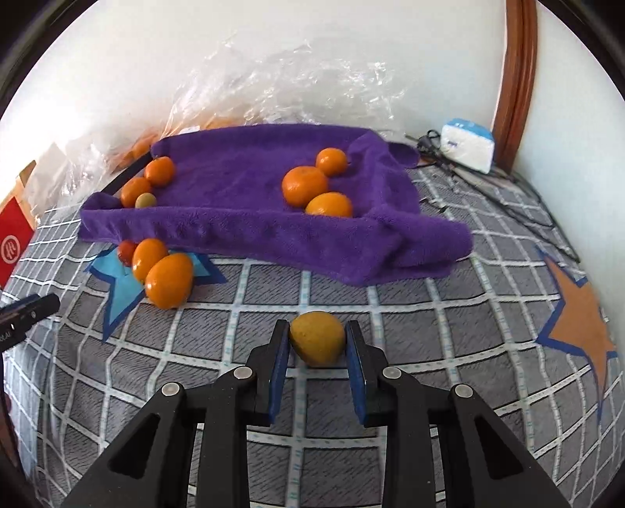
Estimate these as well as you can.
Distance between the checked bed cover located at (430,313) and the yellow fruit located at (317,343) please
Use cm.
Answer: 7.7cm.
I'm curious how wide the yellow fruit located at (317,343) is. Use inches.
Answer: 1.0in.
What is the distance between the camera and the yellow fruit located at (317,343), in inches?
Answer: 4.1in.
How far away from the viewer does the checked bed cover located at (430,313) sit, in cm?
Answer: 13.6cm.
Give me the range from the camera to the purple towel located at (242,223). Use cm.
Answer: 15.1cm.
